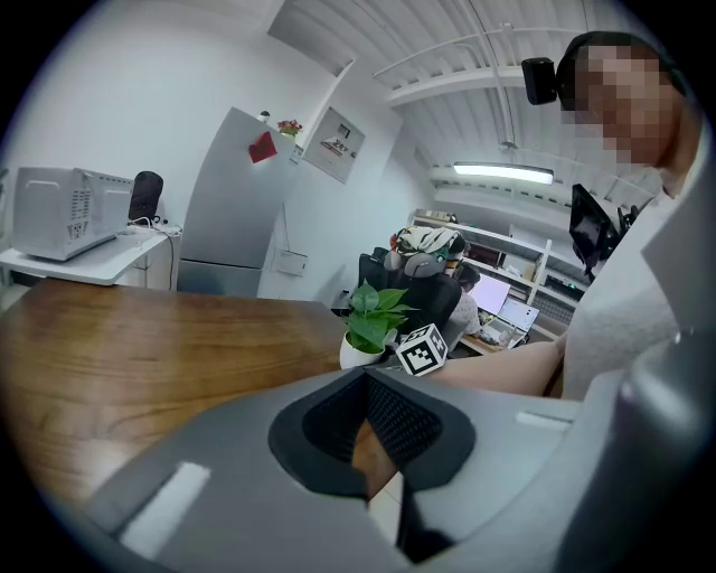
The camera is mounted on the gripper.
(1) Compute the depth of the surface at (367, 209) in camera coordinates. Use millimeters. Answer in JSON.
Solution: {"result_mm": 1809}
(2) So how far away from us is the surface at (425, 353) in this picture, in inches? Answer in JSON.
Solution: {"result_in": 10.8}
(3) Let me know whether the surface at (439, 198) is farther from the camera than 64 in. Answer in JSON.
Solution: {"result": true}
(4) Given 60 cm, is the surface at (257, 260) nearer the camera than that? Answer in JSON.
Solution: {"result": false}
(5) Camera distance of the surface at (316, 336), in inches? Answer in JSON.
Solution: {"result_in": 18.7}
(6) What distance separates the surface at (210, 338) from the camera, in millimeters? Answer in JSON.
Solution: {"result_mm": 284}
